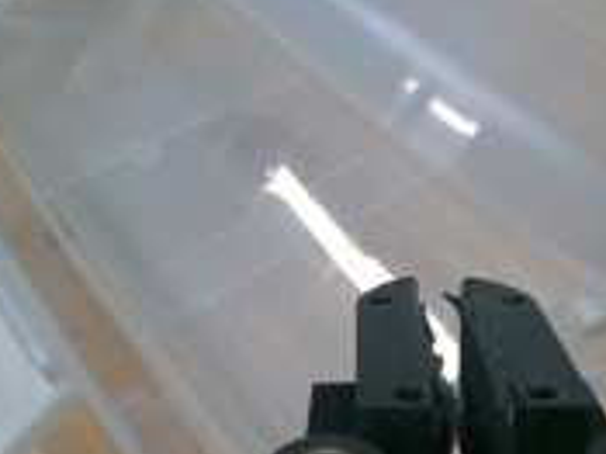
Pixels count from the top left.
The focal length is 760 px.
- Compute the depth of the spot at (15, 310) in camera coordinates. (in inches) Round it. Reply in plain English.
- The camera sees the spot at (15, 310) at a depth of 10 in.
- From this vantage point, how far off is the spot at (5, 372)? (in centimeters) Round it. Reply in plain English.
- Along the camera's viewing axis, the spot at (5, 372) is 27 cm out.
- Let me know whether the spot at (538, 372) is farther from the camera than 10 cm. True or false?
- false
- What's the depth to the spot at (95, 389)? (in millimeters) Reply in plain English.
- The spot at (95, 389) is at a depth of 231 mm.
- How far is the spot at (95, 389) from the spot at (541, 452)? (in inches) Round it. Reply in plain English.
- The spot at (95, 389) and the spot at (541, 452) sit about 7 in from each other.
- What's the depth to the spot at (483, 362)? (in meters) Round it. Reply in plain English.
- The spot at (483, 362) sits 0.08 m from the camera.
